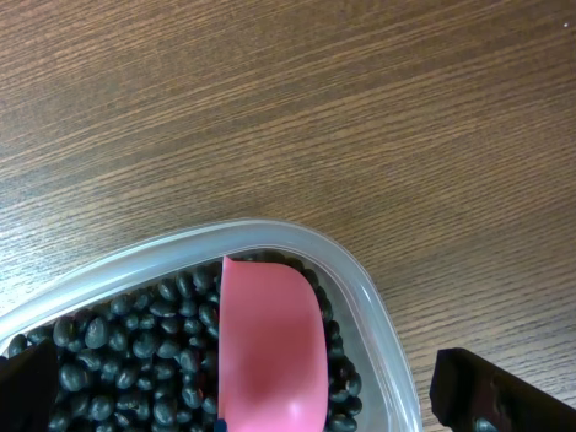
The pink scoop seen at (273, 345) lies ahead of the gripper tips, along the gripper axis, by 30 millimetres.
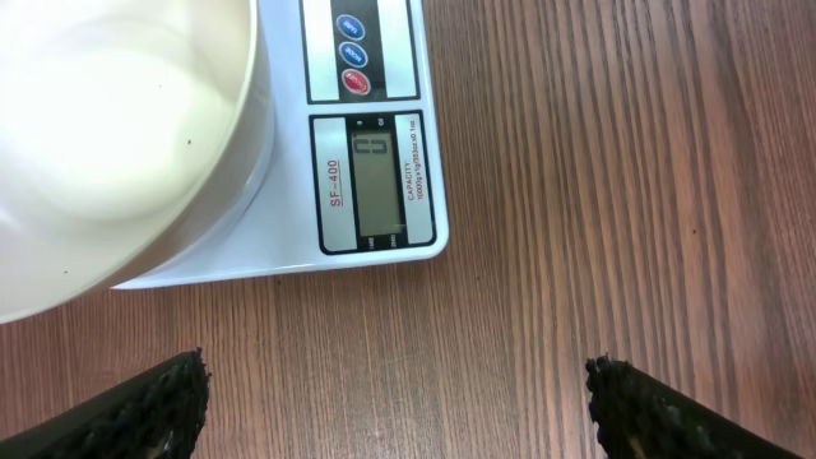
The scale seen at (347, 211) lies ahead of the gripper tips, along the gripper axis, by 112 millimetres.
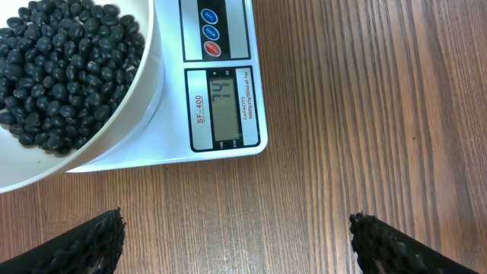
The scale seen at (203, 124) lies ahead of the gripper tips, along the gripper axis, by 112 millimetres.
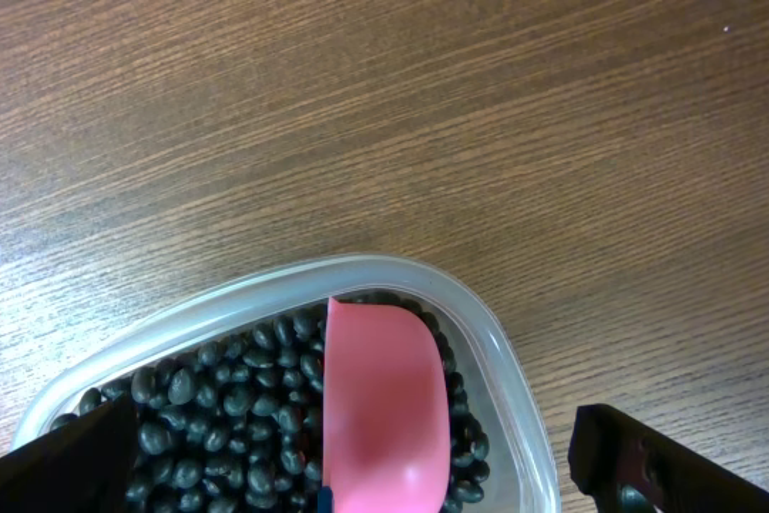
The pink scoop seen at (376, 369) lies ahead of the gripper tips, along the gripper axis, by 32 millimetres.
